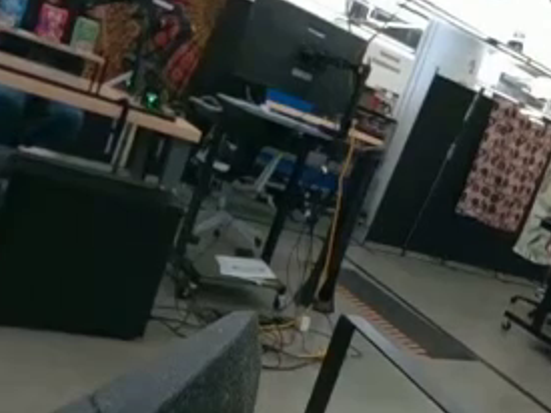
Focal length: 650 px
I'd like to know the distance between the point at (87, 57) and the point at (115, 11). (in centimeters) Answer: about 33.5 cm
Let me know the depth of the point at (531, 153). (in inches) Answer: about 170.5 in
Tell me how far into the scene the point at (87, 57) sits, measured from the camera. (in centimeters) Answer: about 251.8 cm
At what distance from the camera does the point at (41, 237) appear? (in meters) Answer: about 2.366 m
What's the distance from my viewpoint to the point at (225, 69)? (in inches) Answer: about 107.0 in
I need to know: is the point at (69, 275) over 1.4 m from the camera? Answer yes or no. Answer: yes
